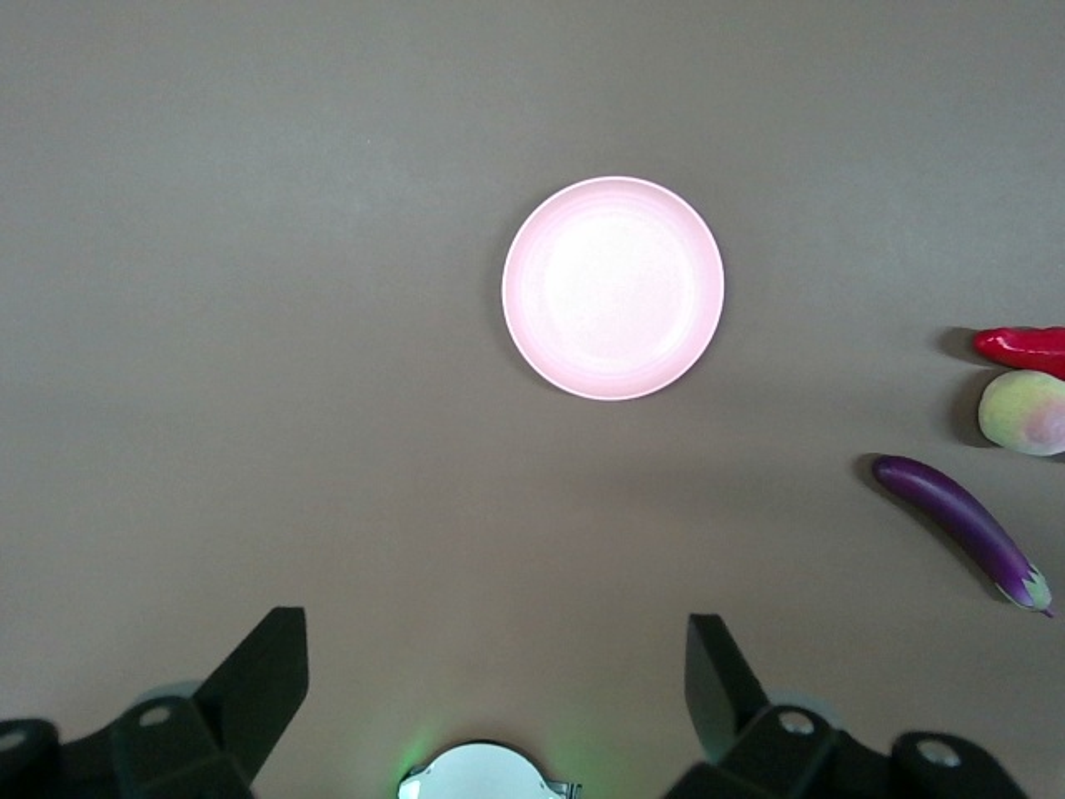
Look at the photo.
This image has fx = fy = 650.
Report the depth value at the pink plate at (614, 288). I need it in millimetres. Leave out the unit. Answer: 594
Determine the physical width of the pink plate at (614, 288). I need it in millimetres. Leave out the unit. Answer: 198
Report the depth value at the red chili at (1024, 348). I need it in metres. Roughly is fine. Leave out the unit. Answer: 0.56
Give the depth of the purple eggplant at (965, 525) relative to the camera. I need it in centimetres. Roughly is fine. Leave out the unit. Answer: 59
